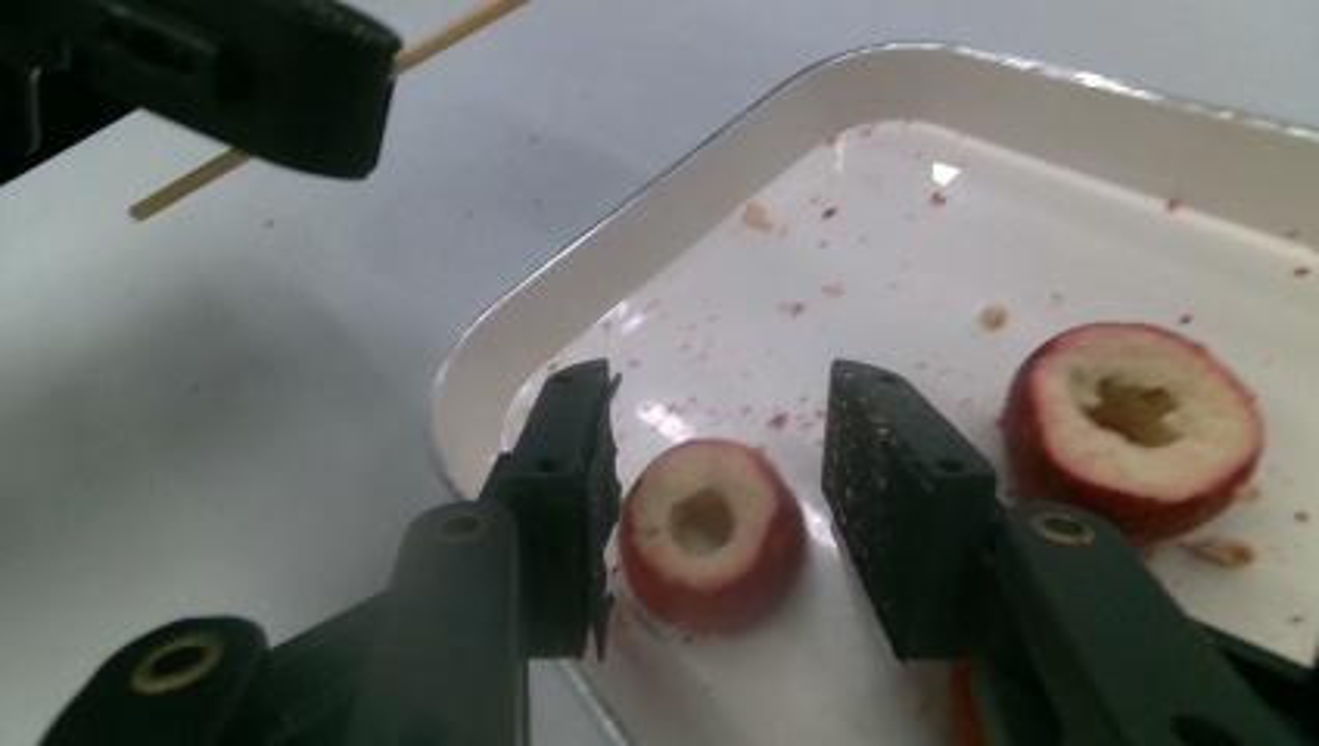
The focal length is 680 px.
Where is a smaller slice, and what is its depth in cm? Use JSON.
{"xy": [707, 529], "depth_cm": 11.0}
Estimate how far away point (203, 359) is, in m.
0.200
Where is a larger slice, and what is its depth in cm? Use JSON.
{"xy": [1137, 424], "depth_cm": 9.5}
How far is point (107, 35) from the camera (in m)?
0.099
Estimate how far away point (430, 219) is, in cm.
21.0
